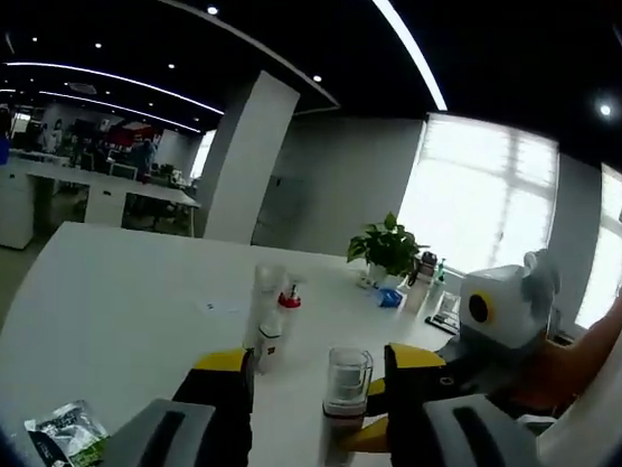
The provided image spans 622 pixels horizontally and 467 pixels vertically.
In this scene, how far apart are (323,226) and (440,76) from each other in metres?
2.368

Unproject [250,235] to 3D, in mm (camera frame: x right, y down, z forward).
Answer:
(-792, 27, 3011)

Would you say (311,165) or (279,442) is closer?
(279,442)

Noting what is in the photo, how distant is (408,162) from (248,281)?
241.7cm

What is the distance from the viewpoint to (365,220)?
2761 millimetres

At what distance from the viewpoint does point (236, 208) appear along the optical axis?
2.762m

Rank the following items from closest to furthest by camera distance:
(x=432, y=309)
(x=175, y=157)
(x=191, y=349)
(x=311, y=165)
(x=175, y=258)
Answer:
(x=191, y=349), (x=175, y=258), (x=432, y=309), (x=311, y=165), (x=175, y=157)

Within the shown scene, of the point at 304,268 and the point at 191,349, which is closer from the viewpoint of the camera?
the point at 191,349

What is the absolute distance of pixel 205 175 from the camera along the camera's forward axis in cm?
272.3

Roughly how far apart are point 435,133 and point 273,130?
1967 mm

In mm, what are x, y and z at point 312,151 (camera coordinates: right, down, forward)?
(22, -1222, 3401)

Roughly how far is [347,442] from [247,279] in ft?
2.239

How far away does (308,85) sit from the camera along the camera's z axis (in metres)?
2.710

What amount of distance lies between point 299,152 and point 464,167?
241.8 cm

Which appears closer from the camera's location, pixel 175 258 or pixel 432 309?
pixel 175 258

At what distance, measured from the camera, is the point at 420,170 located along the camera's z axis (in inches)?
95.39

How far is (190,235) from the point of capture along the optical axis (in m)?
2.329

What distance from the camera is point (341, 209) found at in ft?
9.760

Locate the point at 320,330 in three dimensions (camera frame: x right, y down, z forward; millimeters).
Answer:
(23, 243, 557)

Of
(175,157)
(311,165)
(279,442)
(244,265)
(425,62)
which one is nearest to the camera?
(279,442)

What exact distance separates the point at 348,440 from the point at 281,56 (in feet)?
9.832

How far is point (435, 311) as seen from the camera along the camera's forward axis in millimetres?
998

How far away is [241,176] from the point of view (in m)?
2.661
